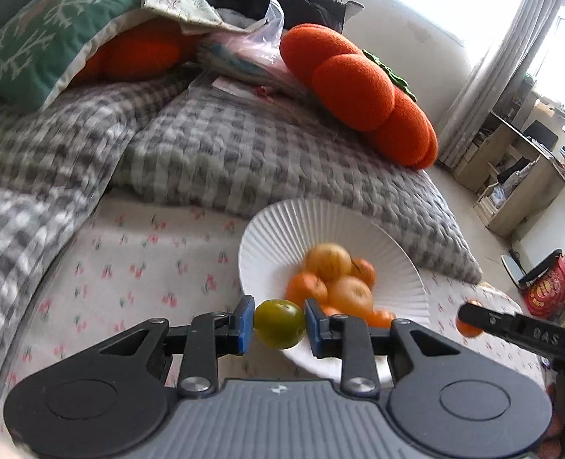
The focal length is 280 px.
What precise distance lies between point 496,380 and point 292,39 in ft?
1.56

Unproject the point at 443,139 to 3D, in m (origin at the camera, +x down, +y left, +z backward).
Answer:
(-0.735, -1.301, -1.920)

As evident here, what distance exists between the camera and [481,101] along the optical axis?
1634 millimetres

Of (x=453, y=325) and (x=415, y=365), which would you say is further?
(x=453, y=325)

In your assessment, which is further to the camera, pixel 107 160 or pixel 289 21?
pixel 289 21

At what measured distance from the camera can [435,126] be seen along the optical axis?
2.00m

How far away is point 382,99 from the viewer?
0.36 metres

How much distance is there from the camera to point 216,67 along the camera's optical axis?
0.44 meters

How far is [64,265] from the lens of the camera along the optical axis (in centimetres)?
20.7

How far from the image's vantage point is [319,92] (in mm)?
374

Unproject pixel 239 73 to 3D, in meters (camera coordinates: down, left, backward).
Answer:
(-0.280, 0.076, -0.444)

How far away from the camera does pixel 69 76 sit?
235mm

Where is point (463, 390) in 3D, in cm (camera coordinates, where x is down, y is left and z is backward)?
(3.8, -4.4, -4.9)

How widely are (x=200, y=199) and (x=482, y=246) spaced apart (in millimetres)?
1725

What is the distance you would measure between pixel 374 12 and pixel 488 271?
75.31 inches

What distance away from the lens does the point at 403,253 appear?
1.048 feet

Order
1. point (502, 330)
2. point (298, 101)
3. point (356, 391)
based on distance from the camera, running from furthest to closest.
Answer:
point (298, 101) → point (502, 330) → point (356, 391)

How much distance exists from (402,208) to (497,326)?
0.782ft

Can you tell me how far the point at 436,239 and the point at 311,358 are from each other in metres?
0.29

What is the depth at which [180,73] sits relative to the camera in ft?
1.57

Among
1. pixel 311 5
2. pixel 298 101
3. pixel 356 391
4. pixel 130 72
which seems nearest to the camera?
pixel 356 391

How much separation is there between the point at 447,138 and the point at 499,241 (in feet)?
2.98

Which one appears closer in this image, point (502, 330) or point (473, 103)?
point (502, 330)
